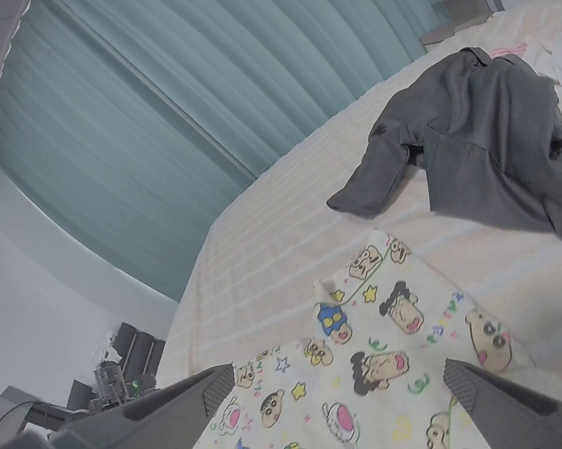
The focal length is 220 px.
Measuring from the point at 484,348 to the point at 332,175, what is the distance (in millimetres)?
501

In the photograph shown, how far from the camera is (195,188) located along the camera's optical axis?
62.37 inches

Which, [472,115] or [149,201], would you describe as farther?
[149,201]

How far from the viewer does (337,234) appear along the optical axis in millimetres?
383

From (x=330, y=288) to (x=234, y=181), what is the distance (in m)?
1.340

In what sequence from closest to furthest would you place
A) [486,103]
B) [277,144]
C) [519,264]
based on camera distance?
[519,264], [486,103], [277,144]

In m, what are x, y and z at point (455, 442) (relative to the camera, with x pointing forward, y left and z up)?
(0.081, -0.118, -0.158)

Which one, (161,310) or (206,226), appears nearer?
(206,226)

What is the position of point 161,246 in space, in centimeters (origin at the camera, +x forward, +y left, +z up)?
(189.4, 104.8, -16.8)

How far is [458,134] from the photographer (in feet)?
0.629

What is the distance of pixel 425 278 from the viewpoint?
0.192 meters

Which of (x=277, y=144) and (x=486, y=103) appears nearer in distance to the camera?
(x=486, y=103)

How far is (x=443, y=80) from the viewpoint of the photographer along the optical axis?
0.853 ft

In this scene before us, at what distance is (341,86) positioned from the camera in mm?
1156

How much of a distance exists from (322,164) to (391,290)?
0.510 meters

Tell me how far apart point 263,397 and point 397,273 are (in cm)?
25.3

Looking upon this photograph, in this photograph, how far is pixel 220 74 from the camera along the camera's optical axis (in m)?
1.158

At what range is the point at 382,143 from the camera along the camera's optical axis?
1.082 feet

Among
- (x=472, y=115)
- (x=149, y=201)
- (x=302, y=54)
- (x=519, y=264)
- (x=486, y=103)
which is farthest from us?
(x=149, y=201)

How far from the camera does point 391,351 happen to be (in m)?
0.178

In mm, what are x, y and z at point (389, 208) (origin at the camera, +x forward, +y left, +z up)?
(321, -167, 28)

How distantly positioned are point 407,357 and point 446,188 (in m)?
0.189

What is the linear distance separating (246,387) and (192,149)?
1.438 m
